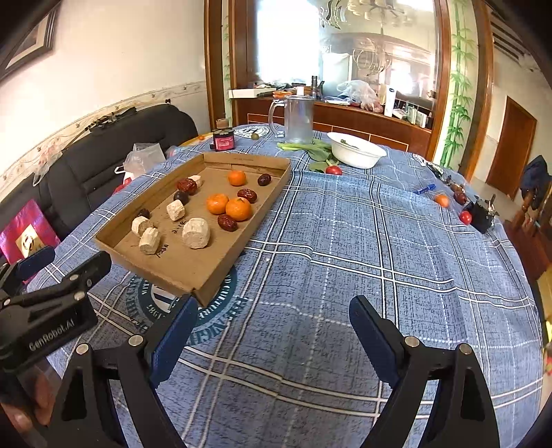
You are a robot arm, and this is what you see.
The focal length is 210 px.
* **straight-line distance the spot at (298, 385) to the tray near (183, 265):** 18 centimeters.
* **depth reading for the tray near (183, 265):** 24 centimeters.
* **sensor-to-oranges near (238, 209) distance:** 28 centimeters.
